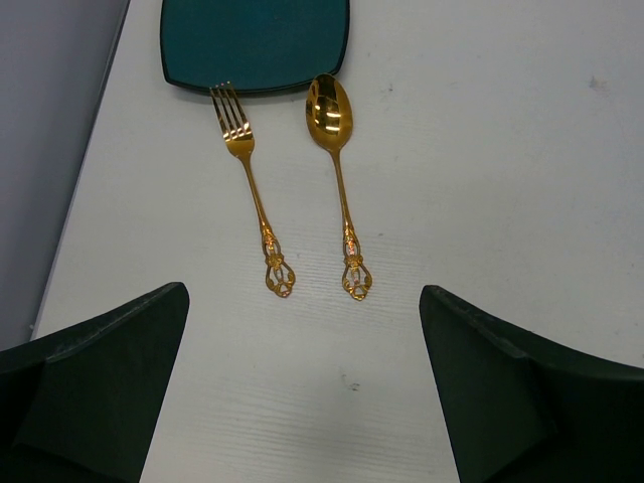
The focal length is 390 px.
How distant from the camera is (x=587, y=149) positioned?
34.7 cm

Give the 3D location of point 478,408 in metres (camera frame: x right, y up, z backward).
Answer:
(0.039, -0.039, -0.095)

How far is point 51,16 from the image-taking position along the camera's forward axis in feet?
1.210

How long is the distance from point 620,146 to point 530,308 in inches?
6.67

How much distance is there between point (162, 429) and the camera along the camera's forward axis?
1.061ft

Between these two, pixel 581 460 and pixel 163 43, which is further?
pixel 163 43

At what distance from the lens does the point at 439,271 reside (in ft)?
1.097

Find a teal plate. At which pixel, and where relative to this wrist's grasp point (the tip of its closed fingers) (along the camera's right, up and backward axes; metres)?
(257,40), offset (-0.053, 0.215, -0.225)

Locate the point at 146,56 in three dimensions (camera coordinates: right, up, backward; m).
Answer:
(-0.177, 0.197, -0.402)

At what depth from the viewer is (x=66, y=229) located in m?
0.369

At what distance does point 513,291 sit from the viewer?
1.070 ft

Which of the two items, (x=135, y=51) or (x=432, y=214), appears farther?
(x=135, y=51)

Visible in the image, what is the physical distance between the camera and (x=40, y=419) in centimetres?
7.3

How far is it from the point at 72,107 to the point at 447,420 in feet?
1.471

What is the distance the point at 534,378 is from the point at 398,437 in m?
0.272

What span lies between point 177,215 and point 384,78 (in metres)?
0.235

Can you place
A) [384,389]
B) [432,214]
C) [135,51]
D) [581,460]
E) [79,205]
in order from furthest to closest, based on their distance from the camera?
[135,51], [79,205], [432,214], [384,389], [581,460]

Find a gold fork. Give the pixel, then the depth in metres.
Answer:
(252,181), 0.360 metres

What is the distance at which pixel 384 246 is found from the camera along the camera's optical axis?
342 millimetres
